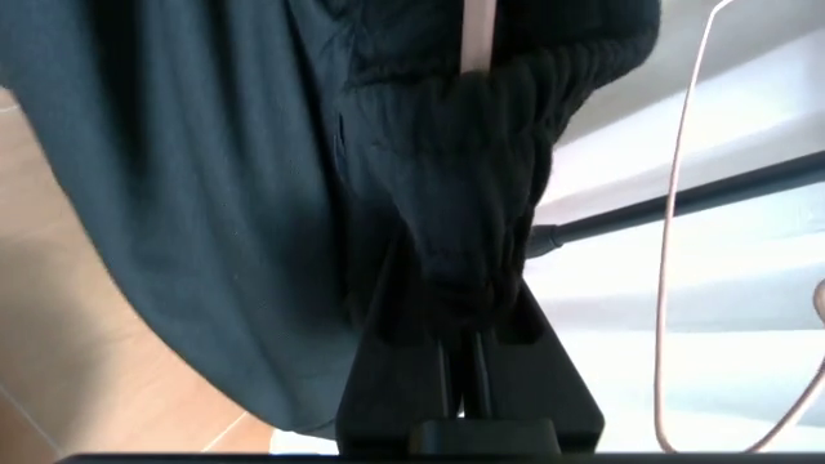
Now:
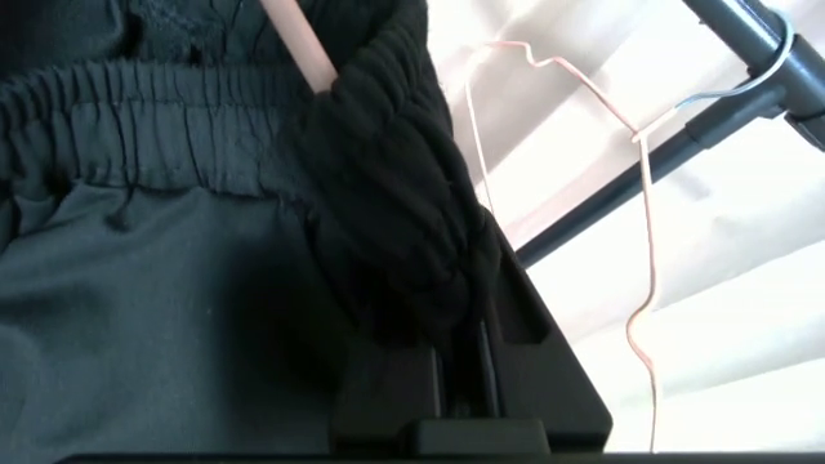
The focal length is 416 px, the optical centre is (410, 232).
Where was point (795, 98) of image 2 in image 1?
out of view
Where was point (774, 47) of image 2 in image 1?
out of view
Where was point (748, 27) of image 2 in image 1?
out of view
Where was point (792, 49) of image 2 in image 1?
out of view
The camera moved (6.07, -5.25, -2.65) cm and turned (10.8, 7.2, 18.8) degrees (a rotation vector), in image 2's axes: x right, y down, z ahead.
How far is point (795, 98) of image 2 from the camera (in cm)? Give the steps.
Match in image 1: out of view, so can't triangulate
Depth by eye ≈ 29.5 cm
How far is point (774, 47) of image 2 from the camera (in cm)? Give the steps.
Match in image 1: out of view, so can't triangulate
Depth by eye ≈ 28.5 cm
